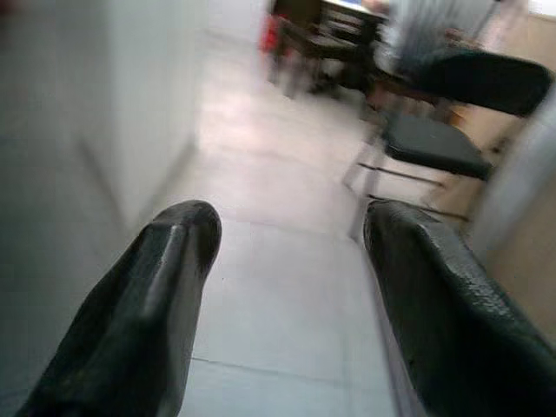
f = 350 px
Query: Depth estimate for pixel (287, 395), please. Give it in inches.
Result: 33.5 in.
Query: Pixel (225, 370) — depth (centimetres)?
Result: 86.7 cm.
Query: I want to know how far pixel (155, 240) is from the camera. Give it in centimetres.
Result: 7.1 cm.
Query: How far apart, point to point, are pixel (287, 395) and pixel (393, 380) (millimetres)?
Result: 303 mm.
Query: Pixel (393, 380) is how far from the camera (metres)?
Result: 0.947 m.
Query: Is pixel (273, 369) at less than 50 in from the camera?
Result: Yes.
